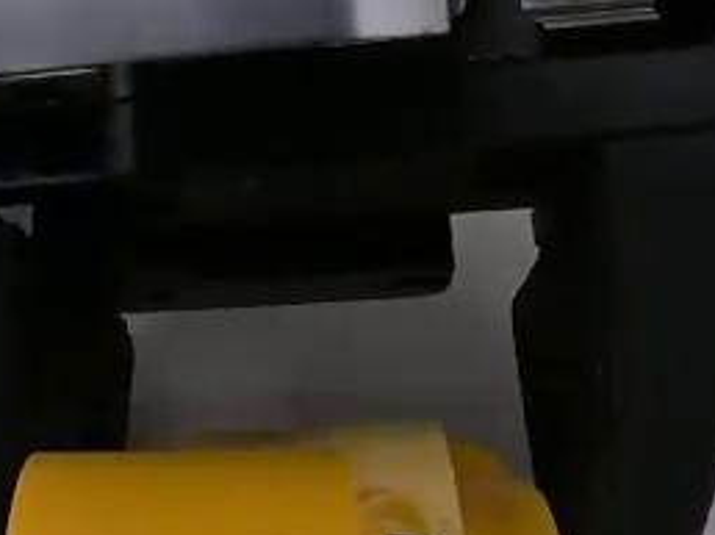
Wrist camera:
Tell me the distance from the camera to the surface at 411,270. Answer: approximately 5.7 in
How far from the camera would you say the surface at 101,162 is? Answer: approximately 4.4 in
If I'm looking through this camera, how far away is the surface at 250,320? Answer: approximately 7.4 in
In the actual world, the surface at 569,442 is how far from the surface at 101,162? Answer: approximately 2.3 in
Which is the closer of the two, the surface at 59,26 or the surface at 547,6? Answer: the surface at 59,26
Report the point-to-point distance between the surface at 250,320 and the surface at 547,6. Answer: approximately 3.4 in
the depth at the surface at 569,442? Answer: approximately 4.9 in
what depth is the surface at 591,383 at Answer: approximately 4.5 in
